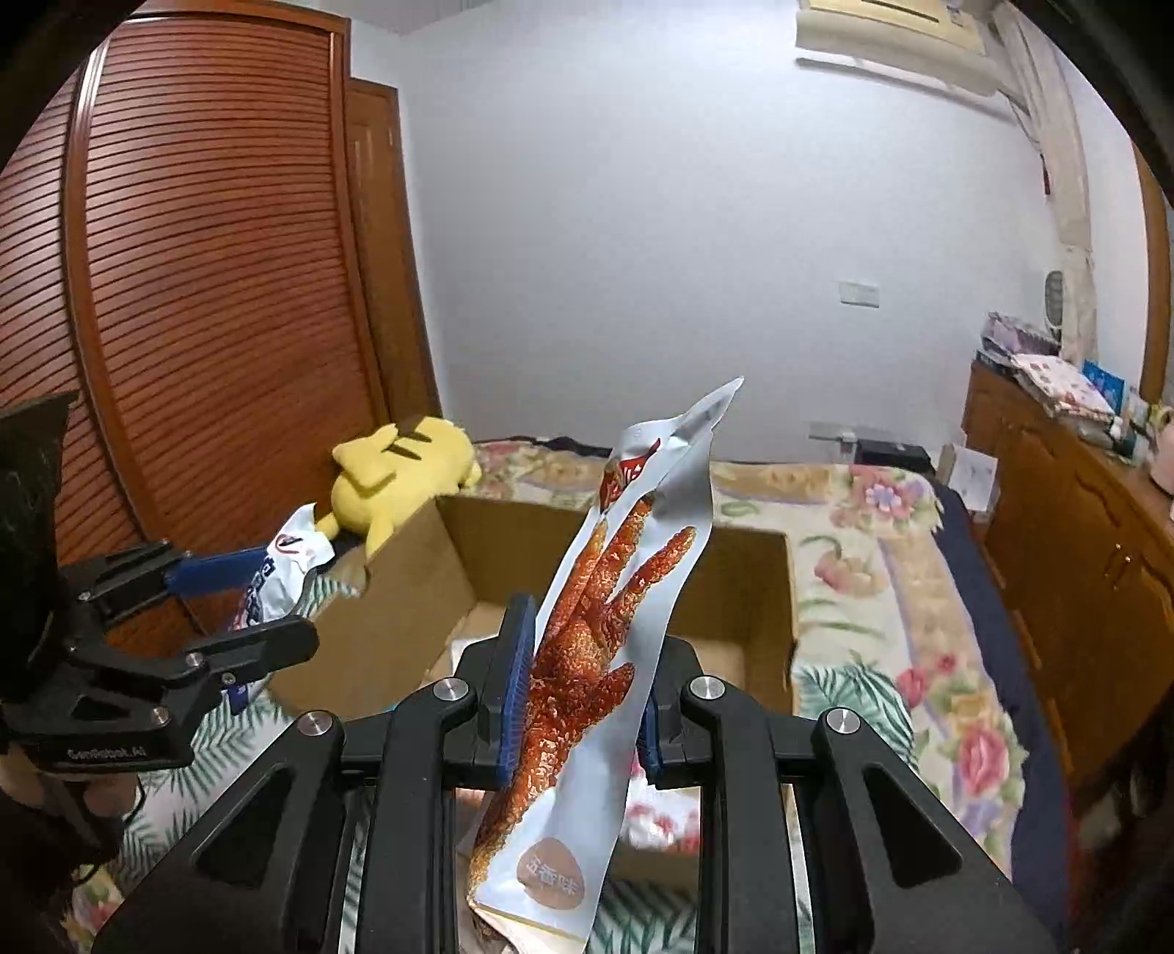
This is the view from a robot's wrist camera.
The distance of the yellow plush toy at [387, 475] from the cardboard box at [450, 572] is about 618 millimeters.
